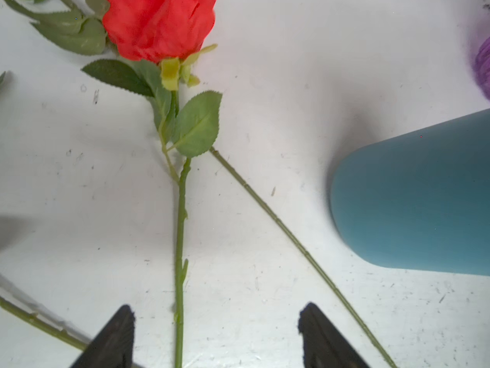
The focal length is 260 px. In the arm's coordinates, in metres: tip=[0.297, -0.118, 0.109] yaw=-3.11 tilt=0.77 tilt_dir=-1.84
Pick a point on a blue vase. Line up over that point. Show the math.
Blue vase: pixel (469, 198)
Going straight down, the gripper lands at: (176, 281)
Offset right in the picture ≈ 0.134 m
Offset up in the picture ≈ 0.044 m
Picture right, in the arm's axes = (cos(yaw), sin(yaw)) = (cos(-3.11), sin(-3.11)) = (-1.000, -0.032)
Picture up, in the arm's axes = (-sin(yaw), cos(yaw)) = (0.032, -1.000)
Move = offset right * picture right + offset up * picture up = 0.134 * (-1.000, -0.032) + 0.044 * (0.032, -1.000) = (-0.133, -0.048) m
Target = tip + move = (0.297, -0.118) + (-0.133, -0.048) = (0.164, -0.166) m
Length of the move = sqrt((-0.133)^2 + (-0.048)^2) = 0.141 m
Already lined up (within 0.02 m)? 0.141 >= 0.02, so no
